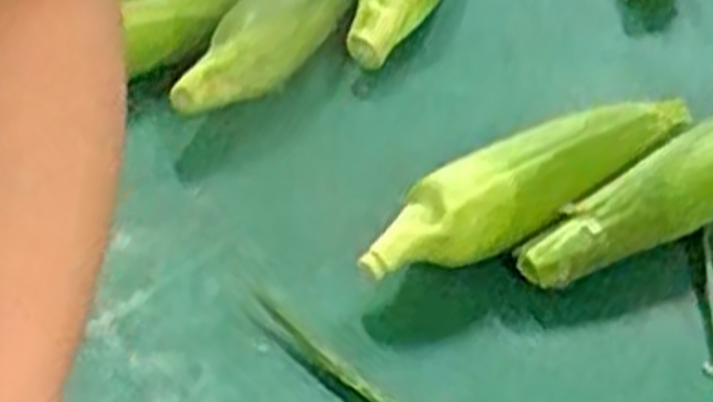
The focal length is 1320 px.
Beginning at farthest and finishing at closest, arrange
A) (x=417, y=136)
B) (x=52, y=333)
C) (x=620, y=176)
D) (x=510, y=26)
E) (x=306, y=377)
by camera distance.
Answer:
(x=510, y=26) → (x=417, y=136) → (x=620, y=176) → (x=306, y=377) → (x=52, y=333)

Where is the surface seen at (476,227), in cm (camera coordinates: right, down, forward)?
(6.6, 1.4, 72.2)

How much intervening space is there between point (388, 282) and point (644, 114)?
20.3 cm

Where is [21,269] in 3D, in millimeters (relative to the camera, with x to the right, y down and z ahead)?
(-84, 17, 331)

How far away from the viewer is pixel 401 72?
0.861m

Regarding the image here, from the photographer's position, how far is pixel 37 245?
1.091 ft

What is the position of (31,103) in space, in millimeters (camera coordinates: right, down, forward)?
(-84, -25, 344)

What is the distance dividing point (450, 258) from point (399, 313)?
0.134 ft

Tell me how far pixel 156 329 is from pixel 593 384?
234 mm

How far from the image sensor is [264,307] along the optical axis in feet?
2.299

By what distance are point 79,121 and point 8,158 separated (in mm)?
21

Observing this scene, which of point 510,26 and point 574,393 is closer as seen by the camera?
point 574,393

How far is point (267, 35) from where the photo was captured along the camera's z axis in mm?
866

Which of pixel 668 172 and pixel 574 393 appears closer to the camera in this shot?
pixel 574 393

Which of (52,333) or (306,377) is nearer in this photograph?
(52,333)

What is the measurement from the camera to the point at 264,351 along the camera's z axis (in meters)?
0.684

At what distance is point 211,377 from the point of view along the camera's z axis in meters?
0.668

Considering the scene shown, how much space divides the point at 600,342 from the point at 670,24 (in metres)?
0.324

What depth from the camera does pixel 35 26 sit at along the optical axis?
0.351 meters

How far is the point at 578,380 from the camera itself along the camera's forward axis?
0.697 meters

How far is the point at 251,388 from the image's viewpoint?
664 mm

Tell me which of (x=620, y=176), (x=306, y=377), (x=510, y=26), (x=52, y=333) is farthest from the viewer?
(x=510, y=26)

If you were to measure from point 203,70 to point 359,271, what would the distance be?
6.83 inches
